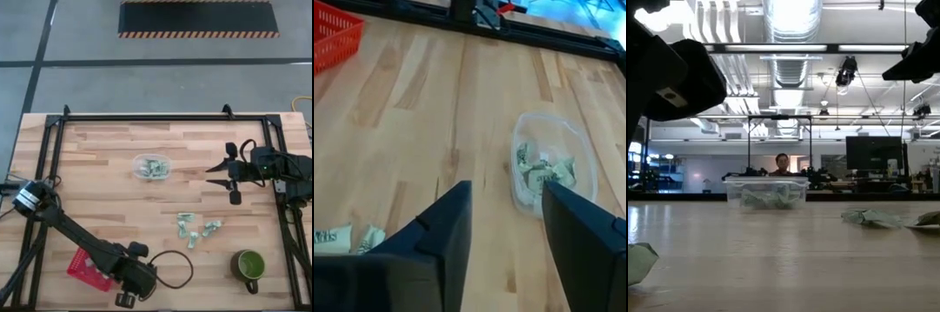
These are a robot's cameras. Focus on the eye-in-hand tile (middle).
Current distance from fingertips to the bin seen at x=560, y=130? Tell me briefly.

The separation between the fingertips and the bin seen at x=560, y=130 measures 36.4 cm.

